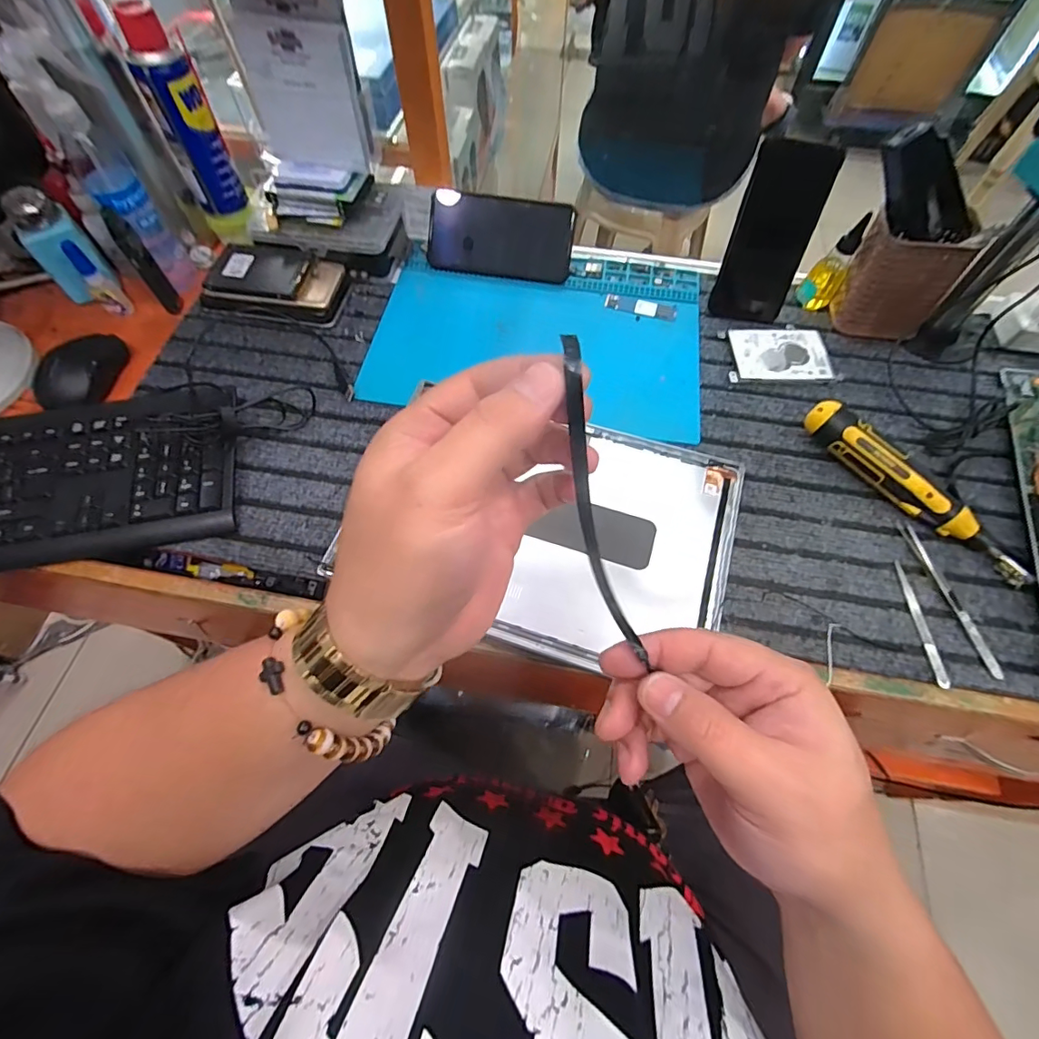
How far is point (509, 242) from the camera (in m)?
0.565
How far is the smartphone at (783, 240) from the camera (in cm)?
50.9
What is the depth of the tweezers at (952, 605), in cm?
41.7
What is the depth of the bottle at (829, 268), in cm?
52.7
